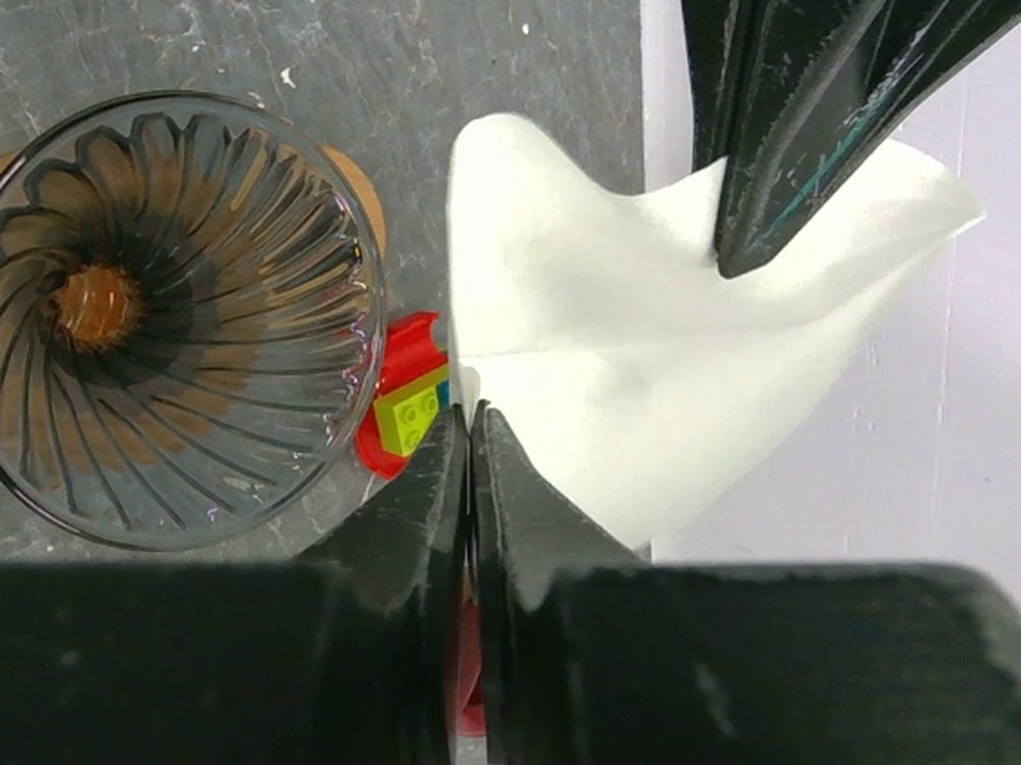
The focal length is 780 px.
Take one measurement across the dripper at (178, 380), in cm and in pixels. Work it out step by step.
Physical span ≈ 10.5 cm
Edge pixels: (52, 128), (251, 527)
Span in pixels = √((251 - 52)² + (527 - 128)²) = 446 px
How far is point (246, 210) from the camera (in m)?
0.216
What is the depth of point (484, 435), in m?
0.124
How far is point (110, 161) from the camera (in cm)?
18.0
